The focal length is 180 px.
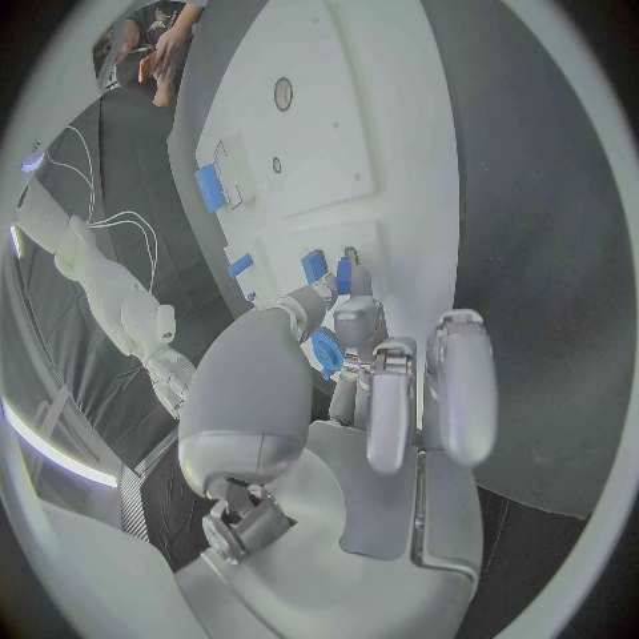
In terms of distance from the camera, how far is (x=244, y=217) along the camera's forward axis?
0.231m

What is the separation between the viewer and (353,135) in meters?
0.085

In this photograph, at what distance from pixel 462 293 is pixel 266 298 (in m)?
0.273

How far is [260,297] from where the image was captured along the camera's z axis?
314 mm

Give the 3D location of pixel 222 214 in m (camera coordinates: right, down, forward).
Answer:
(-0.182, -0.159, 0.280)

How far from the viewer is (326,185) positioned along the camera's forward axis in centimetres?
11.7

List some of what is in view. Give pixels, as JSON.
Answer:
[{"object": "small blue peg", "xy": [346, 276]}]

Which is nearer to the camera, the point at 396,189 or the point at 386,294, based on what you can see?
the point at 396,189

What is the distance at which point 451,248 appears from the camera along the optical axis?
89 millimetres

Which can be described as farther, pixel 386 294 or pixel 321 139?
pixel 386 294

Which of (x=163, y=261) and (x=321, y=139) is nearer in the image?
(x=321, y=139)

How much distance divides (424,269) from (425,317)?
0.033m

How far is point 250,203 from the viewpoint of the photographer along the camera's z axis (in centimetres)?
20.2

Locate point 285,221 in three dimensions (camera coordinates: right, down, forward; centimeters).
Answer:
(-3.9, -8.6, 17.7)

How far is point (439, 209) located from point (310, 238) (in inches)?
4.31

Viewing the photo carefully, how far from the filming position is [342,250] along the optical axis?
0.461 feet

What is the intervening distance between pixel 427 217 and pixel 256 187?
177mm

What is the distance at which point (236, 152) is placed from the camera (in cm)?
15.1
